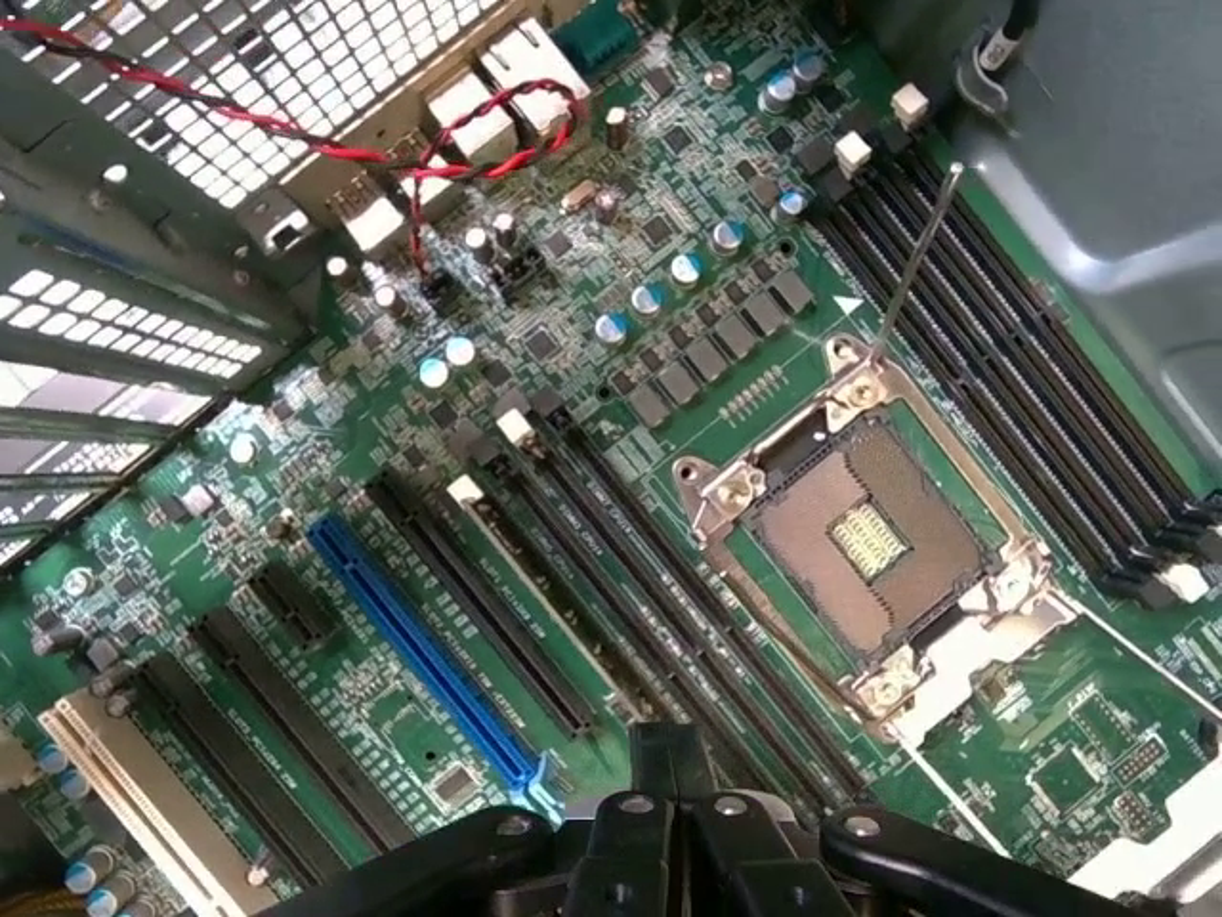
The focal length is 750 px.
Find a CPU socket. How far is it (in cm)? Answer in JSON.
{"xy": [869, 537], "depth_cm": 21.5}
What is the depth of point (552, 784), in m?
0.207
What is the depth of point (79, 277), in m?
0.124
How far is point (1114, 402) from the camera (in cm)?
21.4
